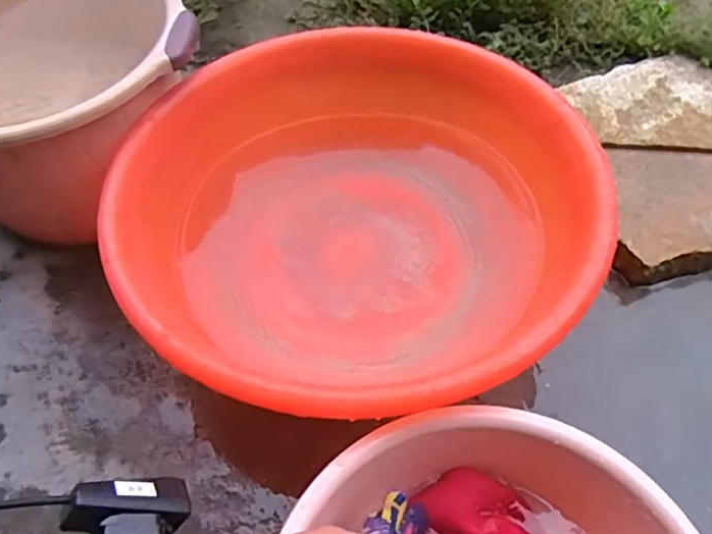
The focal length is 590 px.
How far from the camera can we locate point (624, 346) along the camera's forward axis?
70.0 centimetres

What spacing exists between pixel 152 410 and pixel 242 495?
0.14 metres

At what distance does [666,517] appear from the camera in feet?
1.50

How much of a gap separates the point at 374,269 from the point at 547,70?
546mm

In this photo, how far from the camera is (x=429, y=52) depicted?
743 millimetres

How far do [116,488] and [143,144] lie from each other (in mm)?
436

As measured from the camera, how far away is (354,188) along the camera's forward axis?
0.78 m

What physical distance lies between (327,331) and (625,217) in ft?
1.36

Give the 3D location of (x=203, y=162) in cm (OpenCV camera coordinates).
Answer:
(-19.4, -13.2, 75.2)

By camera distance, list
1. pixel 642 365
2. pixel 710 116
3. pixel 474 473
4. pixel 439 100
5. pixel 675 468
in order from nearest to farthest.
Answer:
pixel 474 473 → pixel 675 468 → pixel 642 365 → pixel 439 100 → pixel 710 116

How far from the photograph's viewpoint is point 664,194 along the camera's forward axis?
2.580 feet

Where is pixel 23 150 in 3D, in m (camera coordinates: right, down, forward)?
(-0.350, -0.122, 0.623)

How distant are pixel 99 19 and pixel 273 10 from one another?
39.8cm

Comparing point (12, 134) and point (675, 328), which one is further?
point (675, 328)

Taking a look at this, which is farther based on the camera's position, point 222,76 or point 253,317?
point 222,76

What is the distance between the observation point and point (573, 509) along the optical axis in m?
0.53

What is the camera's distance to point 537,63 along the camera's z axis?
1015mm

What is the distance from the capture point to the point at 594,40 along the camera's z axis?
40.96 inches

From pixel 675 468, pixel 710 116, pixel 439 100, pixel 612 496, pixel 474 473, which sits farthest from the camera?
pixel 710 116

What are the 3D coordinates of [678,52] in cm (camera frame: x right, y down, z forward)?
(52.7, -34.9, 97.5)

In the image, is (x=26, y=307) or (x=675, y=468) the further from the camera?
(x=26, y=307)

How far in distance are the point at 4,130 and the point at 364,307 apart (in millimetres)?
425

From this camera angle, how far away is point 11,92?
0.91 m
